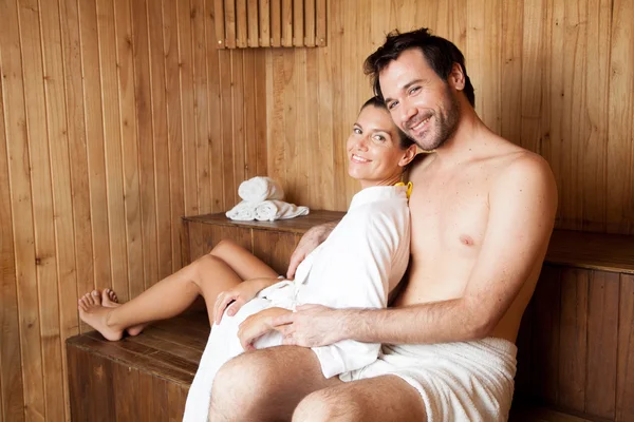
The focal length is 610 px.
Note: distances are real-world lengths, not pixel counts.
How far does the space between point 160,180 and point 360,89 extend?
106 centimetres

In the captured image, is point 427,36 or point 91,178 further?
point 91,178

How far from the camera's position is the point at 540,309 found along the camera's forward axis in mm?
1834

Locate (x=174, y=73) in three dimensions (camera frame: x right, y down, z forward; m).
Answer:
(-0.65, -0.64, 2.81)

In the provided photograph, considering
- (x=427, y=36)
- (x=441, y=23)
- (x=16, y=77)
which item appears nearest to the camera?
(x=427, y=36)

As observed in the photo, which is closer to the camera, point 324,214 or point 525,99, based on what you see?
point 525,99

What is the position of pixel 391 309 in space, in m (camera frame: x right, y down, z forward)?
(0.18, 0.24, 1.46)

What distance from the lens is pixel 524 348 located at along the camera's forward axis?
1.88 m

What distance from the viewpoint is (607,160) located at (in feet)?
7.68

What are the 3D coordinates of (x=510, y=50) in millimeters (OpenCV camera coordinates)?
(798, -663, 2512)

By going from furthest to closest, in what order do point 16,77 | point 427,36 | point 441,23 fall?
point 441,23 → point 16,77 → point 427,36

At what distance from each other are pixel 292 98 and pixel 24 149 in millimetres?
1406

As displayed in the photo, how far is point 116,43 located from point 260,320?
1.56 metres

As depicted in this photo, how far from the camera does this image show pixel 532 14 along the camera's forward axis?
2439 mm

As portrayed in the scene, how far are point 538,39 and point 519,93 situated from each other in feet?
0.72

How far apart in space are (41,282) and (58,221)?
0.25m

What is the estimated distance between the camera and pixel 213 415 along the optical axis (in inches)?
57.9

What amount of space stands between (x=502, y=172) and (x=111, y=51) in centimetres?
179

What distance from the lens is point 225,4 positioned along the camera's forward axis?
300cm

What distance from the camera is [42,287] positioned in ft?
7.77

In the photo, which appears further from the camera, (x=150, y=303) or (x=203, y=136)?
(x=203, y=136)

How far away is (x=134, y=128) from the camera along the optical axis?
2.66 m

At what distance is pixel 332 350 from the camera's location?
149 centimetres
